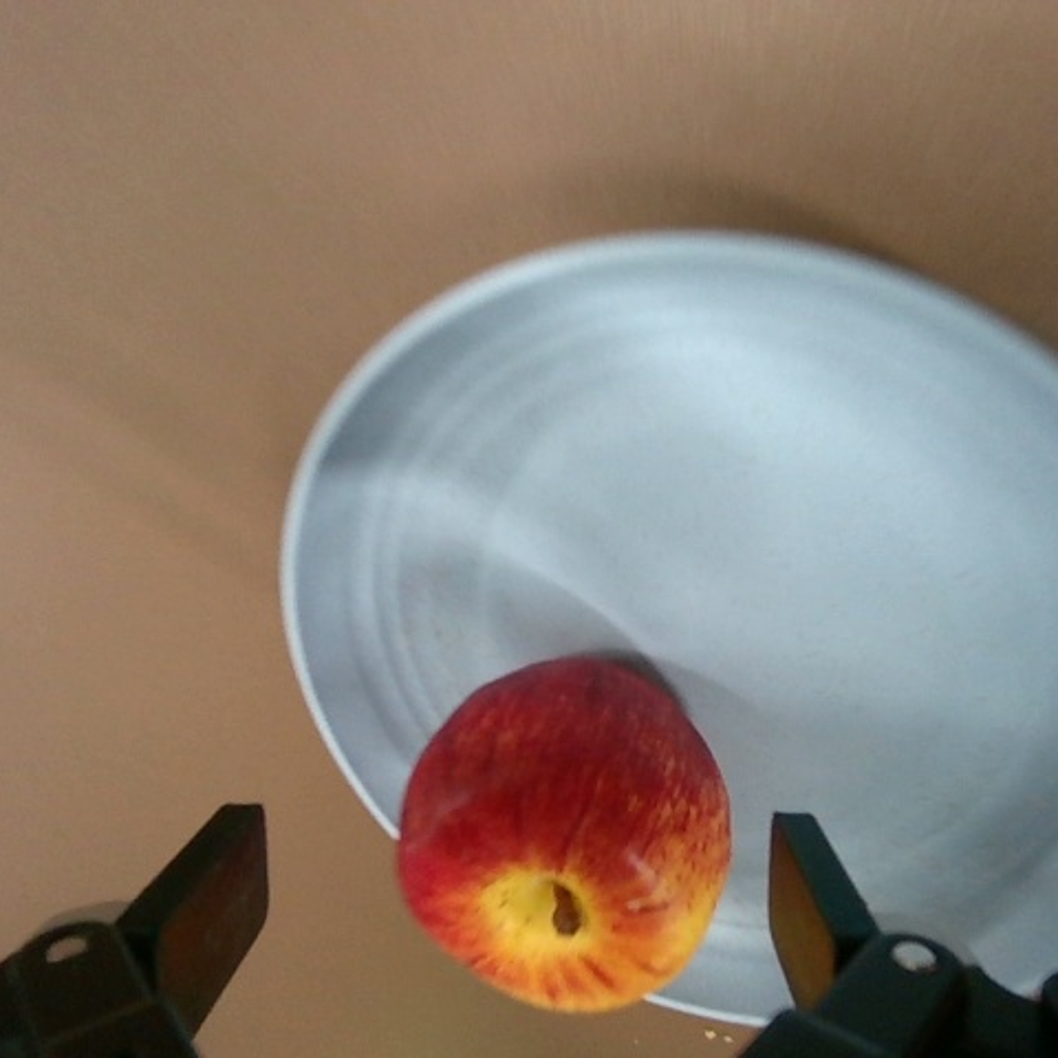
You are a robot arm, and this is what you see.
What's the actual width across the apple located at (563, 849)? (in millimeters)
Somewhere near 70 millimeters.

What distance separates the apple located at (563, 849) from the camera? (in millimeters)
Somewhere near 164 millimeters.

